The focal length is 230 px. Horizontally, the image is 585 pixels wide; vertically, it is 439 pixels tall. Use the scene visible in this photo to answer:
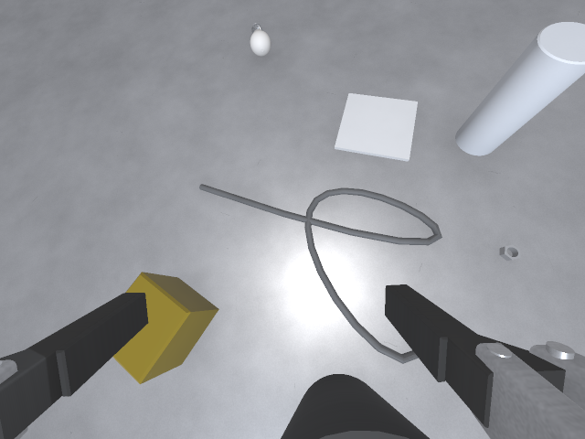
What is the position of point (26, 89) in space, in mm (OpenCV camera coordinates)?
(-327, -160, 281)

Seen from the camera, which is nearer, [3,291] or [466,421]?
[466,421]

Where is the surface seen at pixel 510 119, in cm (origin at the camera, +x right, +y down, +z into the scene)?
(14.6, -6.7, 15.3)

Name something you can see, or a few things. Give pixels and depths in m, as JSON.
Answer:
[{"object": "nut", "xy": [514, 251], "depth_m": 0.161}, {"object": "tile", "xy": [377, 126], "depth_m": 0.206}, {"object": "bulb", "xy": [260, 40], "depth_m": 0.237}, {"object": "cube", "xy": [165, 326], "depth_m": 0.130}, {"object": "cylinder", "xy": [526, 87], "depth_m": 0.135}]

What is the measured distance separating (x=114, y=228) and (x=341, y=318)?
0.680ft

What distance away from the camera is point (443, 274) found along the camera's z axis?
6.42 inches

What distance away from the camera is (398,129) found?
0.203m

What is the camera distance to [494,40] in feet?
0.752

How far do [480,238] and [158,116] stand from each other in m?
0.316

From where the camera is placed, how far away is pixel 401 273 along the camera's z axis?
0.546ft

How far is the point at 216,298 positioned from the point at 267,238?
0.197 ft

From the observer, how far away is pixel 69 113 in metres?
0.259

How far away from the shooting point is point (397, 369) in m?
0.147

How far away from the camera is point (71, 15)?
0.325 meters

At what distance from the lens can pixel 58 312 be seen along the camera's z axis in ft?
0.602

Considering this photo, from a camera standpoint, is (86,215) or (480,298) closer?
(480,298)

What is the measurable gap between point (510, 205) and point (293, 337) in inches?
7.51

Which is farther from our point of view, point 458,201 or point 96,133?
point 96,133
